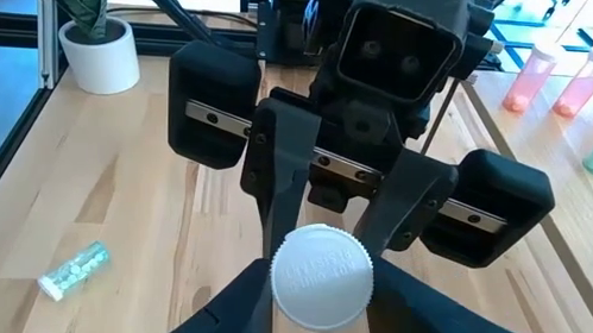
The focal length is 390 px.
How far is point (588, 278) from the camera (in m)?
0.255
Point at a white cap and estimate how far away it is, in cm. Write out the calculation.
Pixel: (321, 268)
Edge pixels: (322, 224), (322, 331)
Span in the image = 331 - 224 = 107 px
True span: about 2.6 cm
Depth = focal length * true span / span in the image = 390 * 2.6 / 107 = 9.5 cm
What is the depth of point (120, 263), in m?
0.391
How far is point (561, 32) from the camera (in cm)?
274.4
